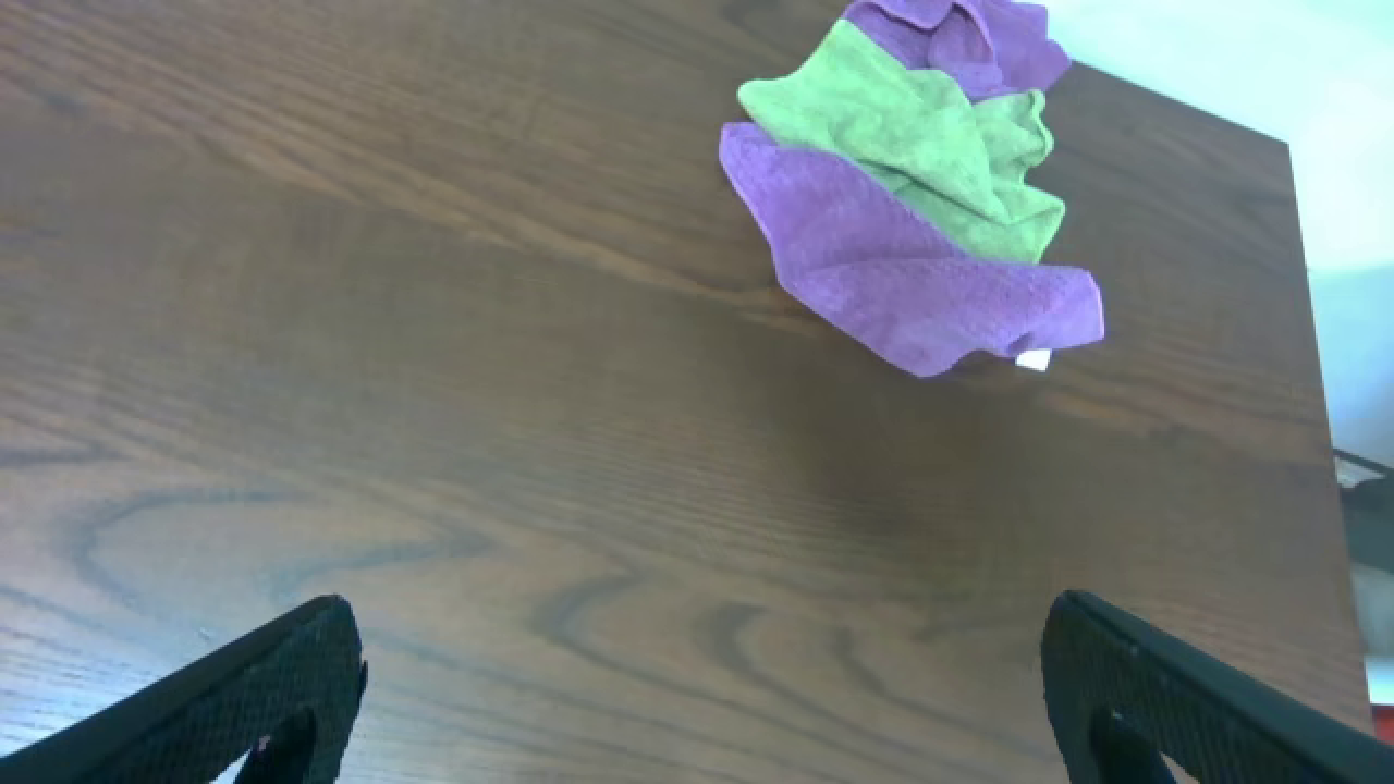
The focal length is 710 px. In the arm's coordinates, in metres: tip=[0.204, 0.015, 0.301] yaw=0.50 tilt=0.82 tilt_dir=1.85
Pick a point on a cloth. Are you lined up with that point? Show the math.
Cloth: at (931, 303)
Spot straight below the gripper: (557, 652)
Error right in the picture ≈ 0.211 m
Error up in the picture ≈ 0.207 m
Picture right, in the arm's axes = (cos(yaw), sin(yaw)) = (cos(0.50), sin(0.50)) = (0.878, 0.479)
Picture up, in the arm's axes = (-sin(yaw), cos(yaw)) = (-0.479, 0.878)
Move = error right × picture right + error up × picture up = 0.211 × (0.878, 0.479) + 0.207 × (-0.479, 0.878) = (0.086, 0.283) m
Goal = tip + move = (0.204, 0.015) + (0.086, 0.283) = (0.290, 0.298) m
Length of the move = √(0.086² + 0.283²) = 0.296 m
Lined up (within 0.02 m)? 0.296 ≥ 0.02, so no
